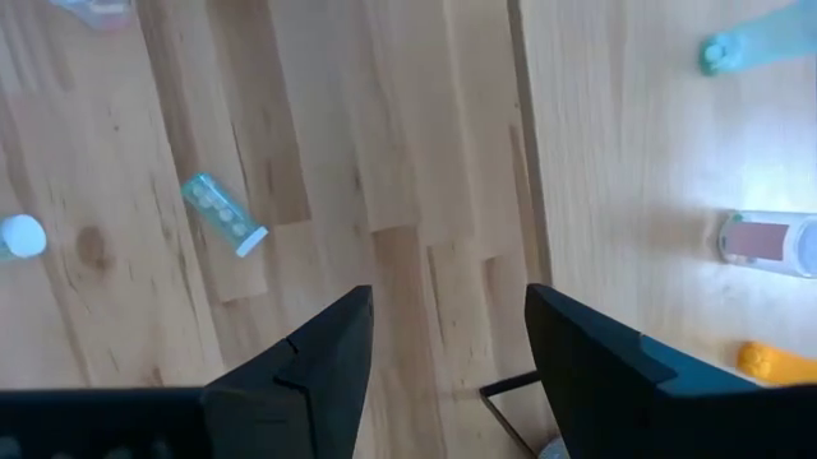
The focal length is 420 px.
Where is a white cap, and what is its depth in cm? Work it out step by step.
Location: (21, 228)
Edge pixels: (16, 215), (30, 257)
Apparent size = sqrt((30 - 16)**2 + (257 - 215)**2) = 44 px
Actual size ~ 2.7 cm
Depth = focal length * actual size / apparent size = 420 * 2.7 / 44 = 25.8 cm
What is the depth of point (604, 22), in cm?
21.1
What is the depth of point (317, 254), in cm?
33.0
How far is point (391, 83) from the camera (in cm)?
33.0
